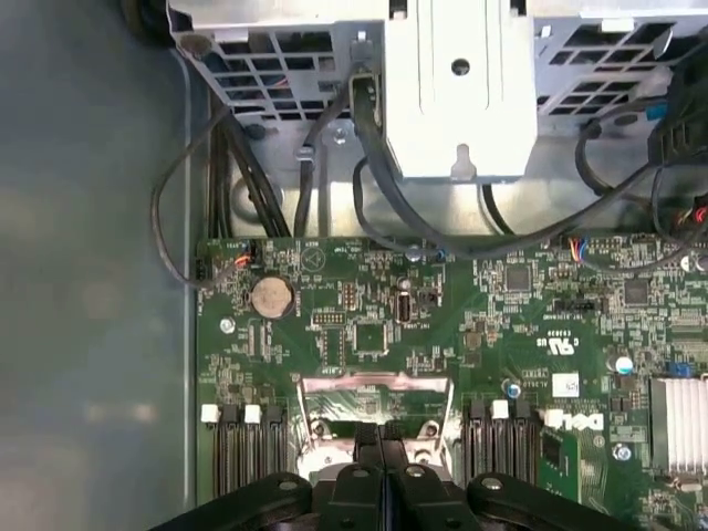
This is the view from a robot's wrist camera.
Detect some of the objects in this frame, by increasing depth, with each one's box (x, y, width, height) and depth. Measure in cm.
- black cable: [353, 88, 296, 172], 15.2 cm
- silver heat sink: [650, 379, 58, 97], 20.4 cm
- black memory slot: [513, 418, 17, 63], 21.0 cm
- black memory slot: [491, 419, 19, 54], 21.2 cm
- black cable: [352, 158, 88, 99], 21.7 cm
- black memory slot: [223, 426, 13, 67], 21.8 cm
- green circuit board: [196, 238, 512, 292], 22.1 cm
- black cable: [481, 185, 35, 51], 22.3 cm
- black cable: [225, 116, 66, 121], 23.0 cm
- black cable: [574, 97, 91, 113], 23.3 cm
- black cable: [293, 84, 55, 153], 23.8 cm

